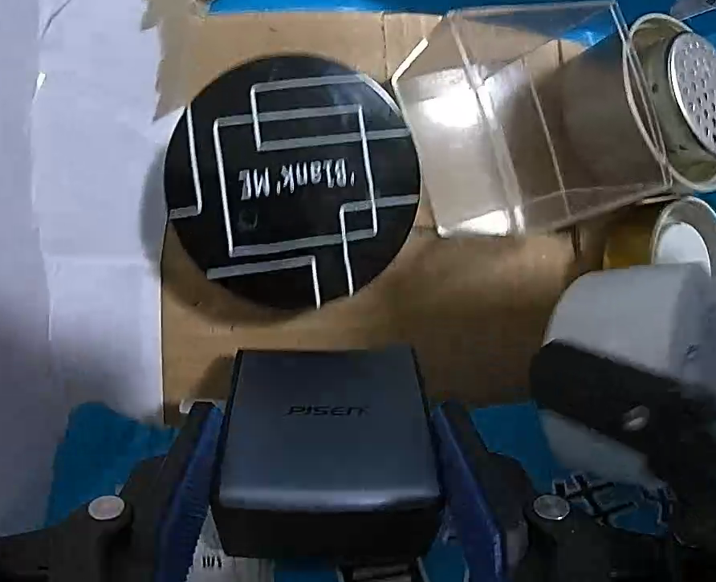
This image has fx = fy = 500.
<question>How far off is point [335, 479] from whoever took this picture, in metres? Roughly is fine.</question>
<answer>Approximately 0.10 metres.</answer>
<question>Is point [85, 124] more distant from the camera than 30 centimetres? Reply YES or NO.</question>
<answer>NO</answer>
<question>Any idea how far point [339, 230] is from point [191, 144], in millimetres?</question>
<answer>Estimated: 47 millimetres.</answer>
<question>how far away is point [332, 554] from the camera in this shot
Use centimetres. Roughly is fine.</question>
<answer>Its depth is about 10 centimetres.</answer>
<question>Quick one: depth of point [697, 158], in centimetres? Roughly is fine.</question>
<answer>14 centimetres from the camera.</answer>
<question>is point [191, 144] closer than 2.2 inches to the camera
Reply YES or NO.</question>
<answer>NO</answer>
